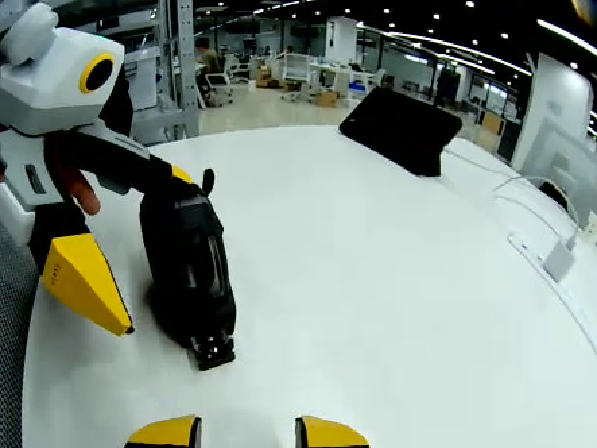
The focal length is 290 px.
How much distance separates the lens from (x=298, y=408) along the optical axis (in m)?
0.139

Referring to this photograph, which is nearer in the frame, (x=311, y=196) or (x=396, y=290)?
(x=396, y=290)

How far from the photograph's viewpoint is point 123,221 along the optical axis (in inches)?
11.24

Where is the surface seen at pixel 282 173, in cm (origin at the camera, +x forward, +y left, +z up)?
(40.0, 2.1, 7.2)

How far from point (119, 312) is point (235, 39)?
6.105 meters

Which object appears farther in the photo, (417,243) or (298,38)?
(298,38)

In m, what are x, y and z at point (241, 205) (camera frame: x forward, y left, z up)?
(0.323, 0.064, 0.021)

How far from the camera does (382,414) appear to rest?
0.453 ft

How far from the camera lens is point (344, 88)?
3695 millimetres

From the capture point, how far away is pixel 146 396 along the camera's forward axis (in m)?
0.131

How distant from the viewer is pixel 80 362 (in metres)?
0.140

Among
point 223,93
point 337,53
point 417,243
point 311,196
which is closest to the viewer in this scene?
point 417,243

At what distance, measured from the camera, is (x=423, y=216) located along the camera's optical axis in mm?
335

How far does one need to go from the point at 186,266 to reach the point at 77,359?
11.3 centimetres

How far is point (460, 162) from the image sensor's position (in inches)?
22.26

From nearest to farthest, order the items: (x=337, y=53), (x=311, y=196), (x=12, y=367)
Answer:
(x=12, y=367)
(x=311, y=196)
(x=337, y=53)

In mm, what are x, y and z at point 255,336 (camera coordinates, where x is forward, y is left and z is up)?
(180, 28, -75)

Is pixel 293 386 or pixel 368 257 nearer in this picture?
pixel 293 386

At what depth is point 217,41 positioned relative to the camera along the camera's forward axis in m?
4.679

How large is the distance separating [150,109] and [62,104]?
122.9 cm

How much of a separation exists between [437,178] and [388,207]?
7.11 inches

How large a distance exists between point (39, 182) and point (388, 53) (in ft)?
20.183

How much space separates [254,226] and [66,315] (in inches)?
7.88
